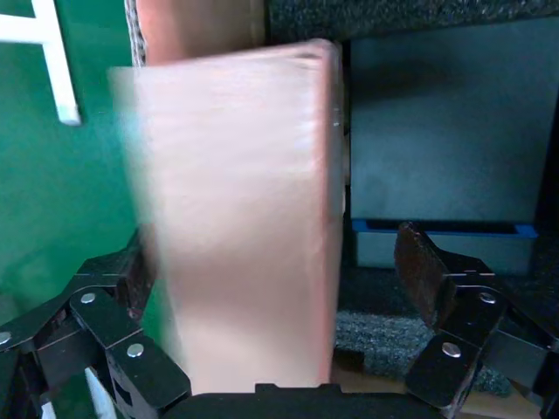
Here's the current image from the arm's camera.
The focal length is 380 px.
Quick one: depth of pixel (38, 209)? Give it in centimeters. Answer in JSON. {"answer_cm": 99.4}
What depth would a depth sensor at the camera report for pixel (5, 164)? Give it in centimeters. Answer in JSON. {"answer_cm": 94.4}
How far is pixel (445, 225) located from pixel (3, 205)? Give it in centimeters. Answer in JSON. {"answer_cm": 114.9}
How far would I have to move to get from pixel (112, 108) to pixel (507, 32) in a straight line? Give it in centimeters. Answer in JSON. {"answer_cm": 75.1}
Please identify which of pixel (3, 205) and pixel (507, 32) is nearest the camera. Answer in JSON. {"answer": "pixel (507, 32)"}
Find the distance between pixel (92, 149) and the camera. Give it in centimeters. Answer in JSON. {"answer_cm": 86.5}
